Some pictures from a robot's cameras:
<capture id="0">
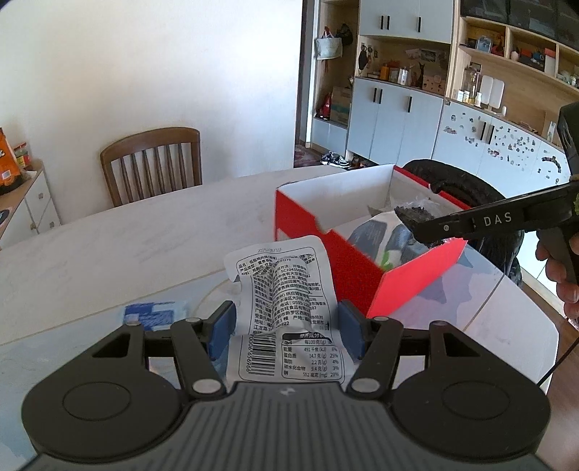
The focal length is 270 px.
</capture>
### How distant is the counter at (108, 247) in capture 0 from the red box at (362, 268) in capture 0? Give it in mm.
About 439 millimetres

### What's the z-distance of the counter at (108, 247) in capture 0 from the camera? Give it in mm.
About 425 millimetres

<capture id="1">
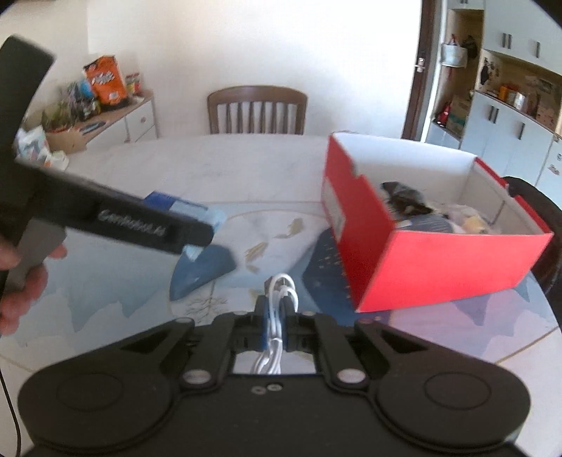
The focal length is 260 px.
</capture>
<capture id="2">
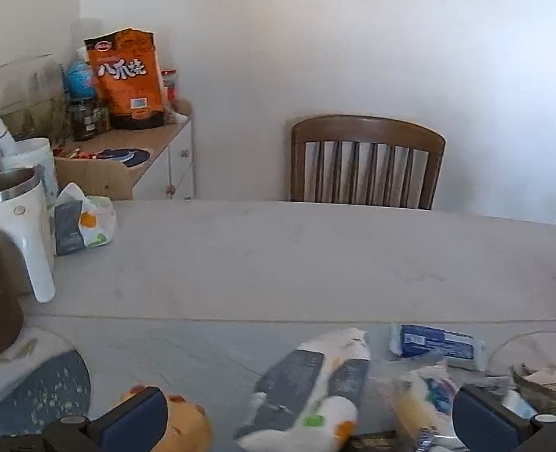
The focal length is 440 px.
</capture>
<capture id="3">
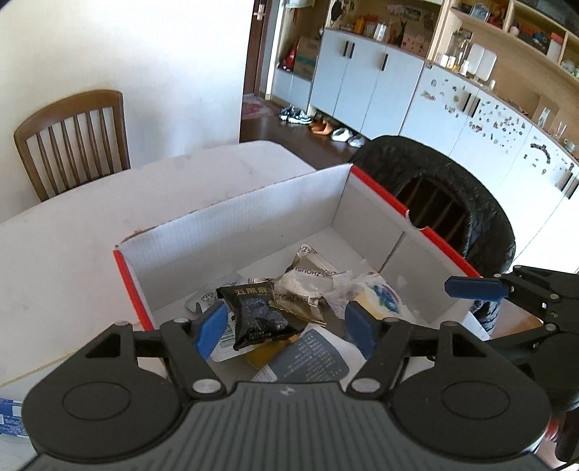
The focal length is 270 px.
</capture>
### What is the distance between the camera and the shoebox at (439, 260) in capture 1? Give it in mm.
About 196 millimetres

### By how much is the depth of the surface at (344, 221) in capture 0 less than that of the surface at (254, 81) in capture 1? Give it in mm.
534 millimetres

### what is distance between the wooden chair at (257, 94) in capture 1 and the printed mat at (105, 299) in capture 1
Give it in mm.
About 1089 millimetres

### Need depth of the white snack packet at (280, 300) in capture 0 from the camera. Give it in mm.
About 138 millimetres

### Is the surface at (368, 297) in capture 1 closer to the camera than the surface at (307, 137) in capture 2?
Yep

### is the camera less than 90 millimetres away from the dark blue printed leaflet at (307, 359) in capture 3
Nope

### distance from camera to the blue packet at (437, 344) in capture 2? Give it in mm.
About 396 millimetres

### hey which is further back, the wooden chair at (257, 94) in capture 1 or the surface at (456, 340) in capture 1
The wooden chair at (257, 94) in capture 1

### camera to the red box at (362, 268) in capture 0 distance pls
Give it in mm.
About 277 millimetres

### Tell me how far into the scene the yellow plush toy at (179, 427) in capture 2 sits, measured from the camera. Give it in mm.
About 265 millimetres

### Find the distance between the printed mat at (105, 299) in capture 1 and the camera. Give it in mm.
About 243 millimetres

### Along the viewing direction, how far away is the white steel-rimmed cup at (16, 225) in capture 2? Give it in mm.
About 412 millimetres

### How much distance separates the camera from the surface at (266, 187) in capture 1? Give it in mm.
About 420 millimetres

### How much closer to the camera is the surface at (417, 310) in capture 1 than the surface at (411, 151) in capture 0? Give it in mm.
1819 millimetres

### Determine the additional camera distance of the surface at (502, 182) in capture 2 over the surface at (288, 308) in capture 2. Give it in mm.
About 900 millimetres

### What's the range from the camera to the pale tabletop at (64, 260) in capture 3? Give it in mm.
About 274 millimetres

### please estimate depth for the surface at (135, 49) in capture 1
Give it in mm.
About 856 millimetres

